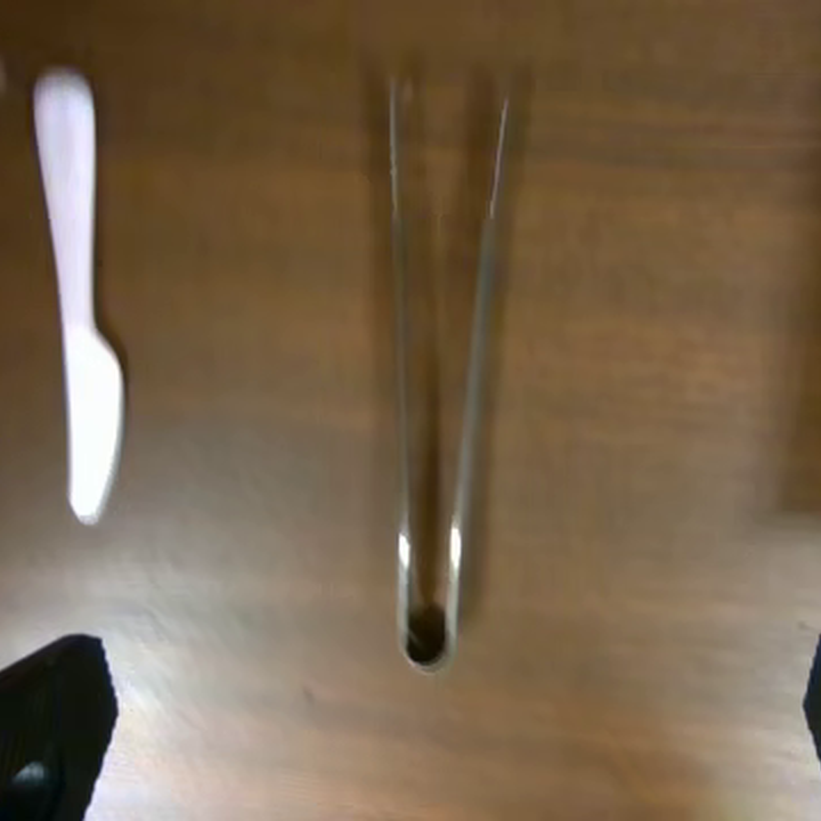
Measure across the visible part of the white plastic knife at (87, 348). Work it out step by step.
Actual span ≈ 17.6 cm
Opposite edges: (61, 69), (102, 509)
Span in the image = sqrt((102 - 61)^2 + (509 - 69)^2) = 442 px
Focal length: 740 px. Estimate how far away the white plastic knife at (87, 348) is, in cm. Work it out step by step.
Distance from the camera = focal length * actual span / span in the image = 740 * 17.6 / 442 = 29.5 cm
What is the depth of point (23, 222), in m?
0.293
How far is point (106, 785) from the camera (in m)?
0.339
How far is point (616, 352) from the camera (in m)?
0.289
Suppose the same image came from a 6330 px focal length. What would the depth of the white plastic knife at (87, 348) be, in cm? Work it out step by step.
Distance from the camera = focal length * actual span / span in the image = 6330 * 17.6 / 442 = 252.1 cm
